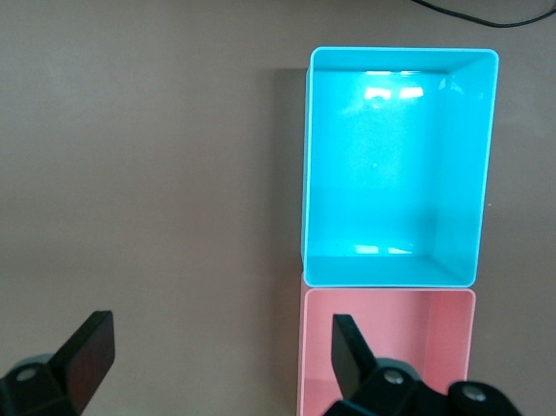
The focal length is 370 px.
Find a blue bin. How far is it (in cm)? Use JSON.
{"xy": [398, 117], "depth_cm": 58.0}
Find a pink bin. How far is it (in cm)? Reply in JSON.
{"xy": [416, 327], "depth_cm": 62.8}
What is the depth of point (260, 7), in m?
0.556
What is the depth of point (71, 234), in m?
0.607
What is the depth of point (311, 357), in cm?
63.7
